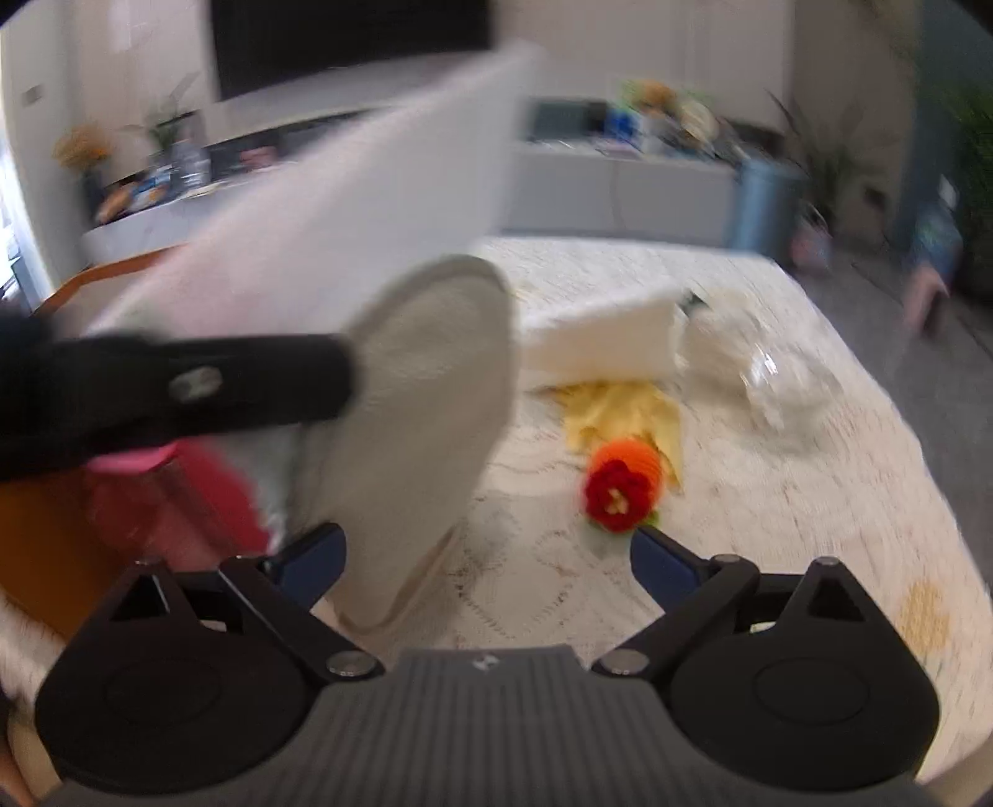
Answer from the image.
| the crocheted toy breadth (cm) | 3.7 |
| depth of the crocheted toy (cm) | 20.9 |
